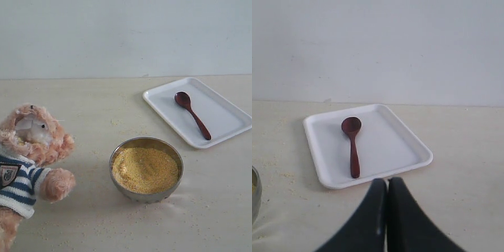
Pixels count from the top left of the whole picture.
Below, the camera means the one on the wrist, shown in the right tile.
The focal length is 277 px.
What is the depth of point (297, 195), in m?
0.415
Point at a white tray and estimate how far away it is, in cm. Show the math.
Pixel: (393, 144)
Opposite edges: (312, 155), (410, 130)
Size in the image = sqrt((410 - 312)^2 + (155 - 130)^2) = 101 px
Real size: about 19.5 cm
Distance from the camera = focal length * real size / size in the image = 277 * 19.5 / 101 = 53.5 cm
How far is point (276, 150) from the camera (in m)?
0.519
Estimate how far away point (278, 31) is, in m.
0.631
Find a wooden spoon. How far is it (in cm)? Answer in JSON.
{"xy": [352, 147], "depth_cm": 51.2}
